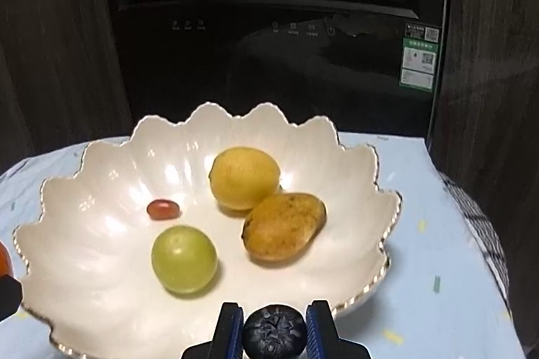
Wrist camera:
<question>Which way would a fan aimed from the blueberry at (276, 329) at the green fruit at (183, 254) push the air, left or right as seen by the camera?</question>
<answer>Left.</answer>
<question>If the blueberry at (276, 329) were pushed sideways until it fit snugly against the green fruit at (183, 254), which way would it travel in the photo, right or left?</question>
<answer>Left.</answer>
